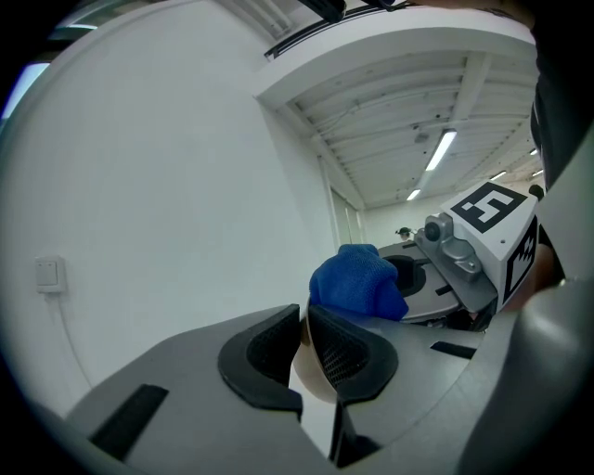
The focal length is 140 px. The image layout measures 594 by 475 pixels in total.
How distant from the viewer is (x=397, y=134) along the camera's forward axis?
57.57 inches

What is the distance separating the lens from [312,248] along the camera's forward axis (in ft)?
3.707

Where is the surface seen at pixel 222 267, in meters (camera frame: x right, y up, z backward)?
(-0.288, -0.118, -0.476)

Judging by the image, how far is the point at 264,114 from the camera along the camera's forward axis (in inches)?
32.68

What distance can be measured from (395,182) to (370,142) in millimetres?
2162

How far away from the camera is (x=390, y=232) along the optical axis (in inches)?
173.94

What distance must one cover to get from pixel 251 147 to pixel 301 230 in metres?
0.630

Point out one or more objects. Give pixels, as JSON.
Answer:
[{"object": "bowl", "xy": [311, 377]}]

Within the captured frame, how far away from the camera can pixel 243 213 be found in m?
0.603

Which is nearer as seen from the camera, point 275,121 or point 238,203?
point 238,203

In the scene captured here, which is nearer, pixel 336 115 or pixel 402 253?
pixel 402 253

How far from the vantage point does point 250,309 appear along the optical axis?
54.0 centimetres

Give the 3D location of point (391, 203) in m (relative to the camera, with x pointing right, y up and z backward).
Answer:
(3.286, 1.166, -4.462)

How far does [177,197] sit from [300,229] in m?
0.763

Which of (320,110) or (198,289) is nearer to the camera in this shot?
(198,289)

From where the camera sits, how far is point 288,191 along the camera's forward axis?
94.9 cm

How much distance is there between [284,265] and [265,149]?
735 mm

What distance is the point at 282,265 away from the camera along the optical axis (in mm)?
776
